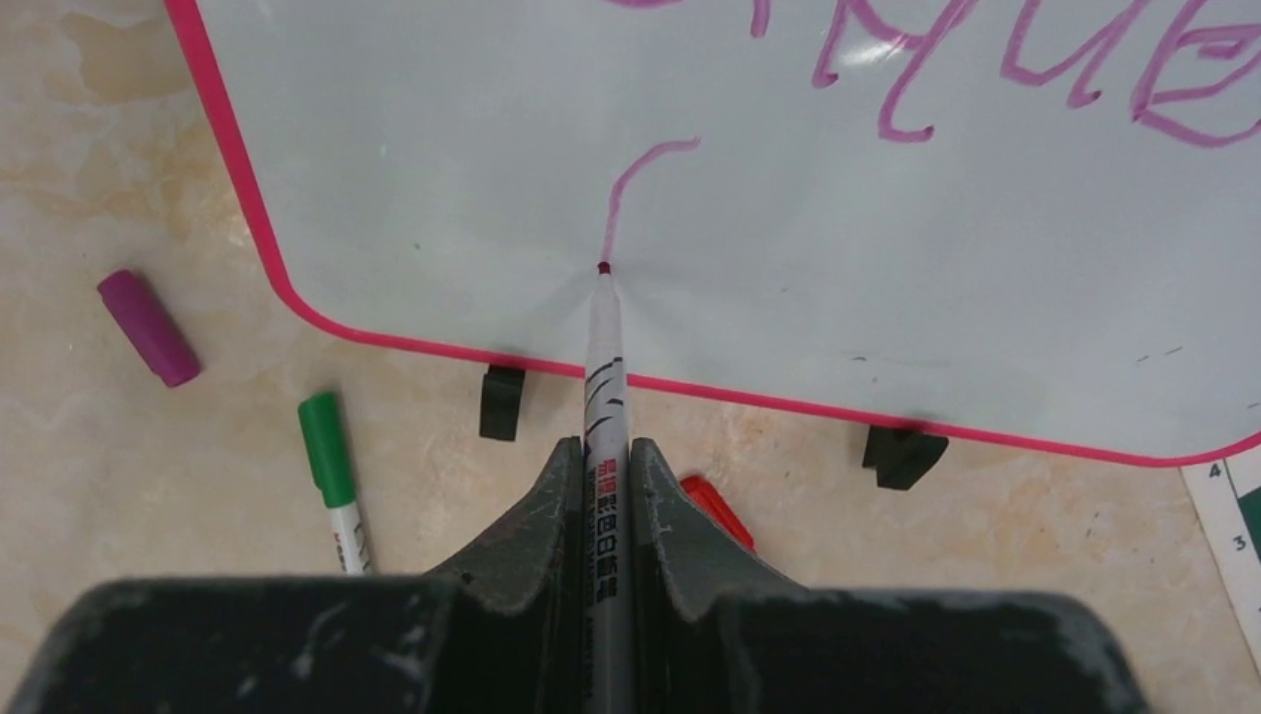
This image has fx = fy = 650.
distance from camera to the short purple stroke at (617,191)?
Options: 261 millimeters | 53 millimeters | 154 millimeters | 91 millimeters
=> 154 millimeters
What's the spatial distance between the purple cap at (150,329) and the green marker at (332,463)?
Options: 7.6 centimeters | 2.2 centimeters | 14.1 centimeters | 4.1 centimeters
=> 7.6 centimeters
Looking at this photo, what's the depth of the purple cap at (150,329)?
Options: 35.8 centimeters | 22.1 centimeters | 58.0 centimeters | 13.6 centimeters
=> 22.1 centimeters
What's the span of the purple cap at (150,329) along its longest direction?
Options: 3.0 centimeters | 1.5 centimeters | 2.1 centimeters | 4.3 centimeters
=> 4.3 centimeters
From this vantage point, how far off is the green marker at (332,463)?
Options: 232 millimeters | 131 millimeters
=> 232 millimeters
